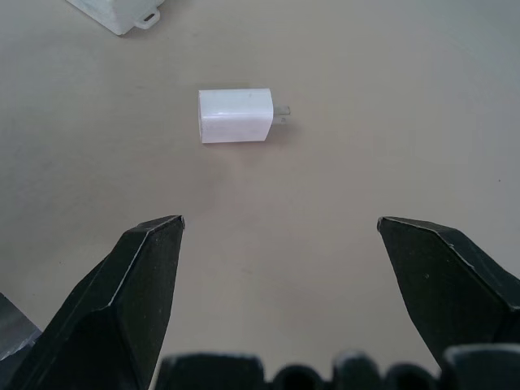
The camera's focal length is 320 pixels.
Can I get the width of the small white boxy charger at (233, 115) in mm? A rough figure will do. 34 mm
What's the distance from my viewpoint to the small white boxy charger at (233, 115) in mm? A rough figure will do. 200 mm
